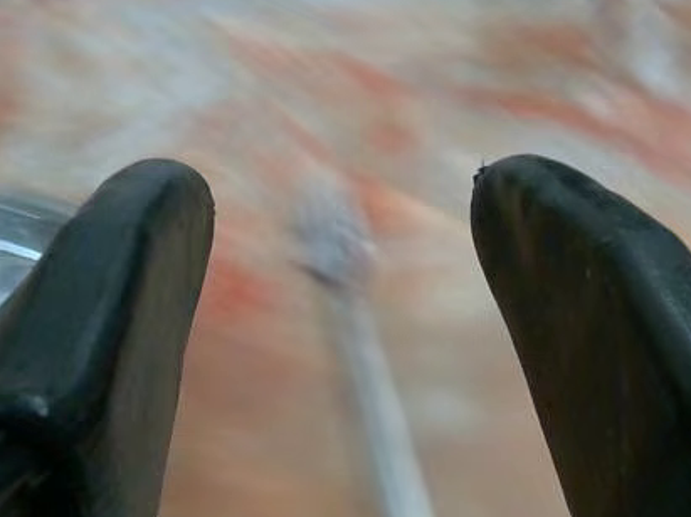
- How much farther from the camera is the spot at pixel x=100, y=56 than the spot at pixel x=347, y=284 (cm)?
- 20.3cm.
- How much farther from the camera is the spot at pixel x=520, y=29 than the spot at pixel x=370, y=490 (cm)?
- 25.4cm.
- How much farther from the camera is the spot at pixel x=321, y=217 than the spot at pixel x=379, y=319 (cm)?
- 5.2cm.
